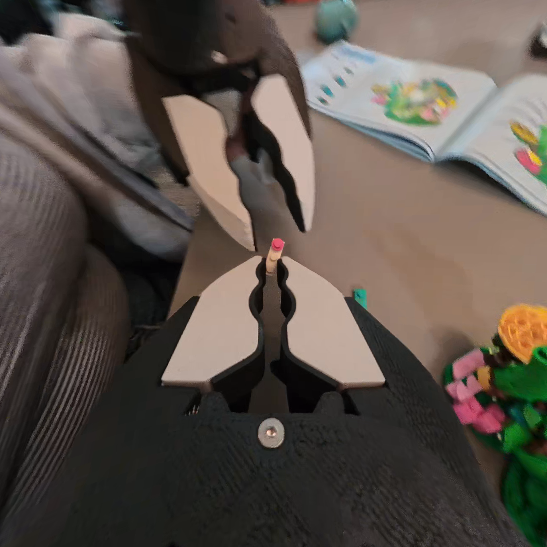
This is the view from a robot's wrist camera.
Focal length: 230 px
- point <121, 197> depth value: 23 cm
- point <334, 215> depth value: 20 cm
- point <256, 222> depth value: 21 cm
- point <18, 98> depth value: 18 cm
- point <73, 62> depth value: 17 cm
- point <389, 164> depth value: 22 cm
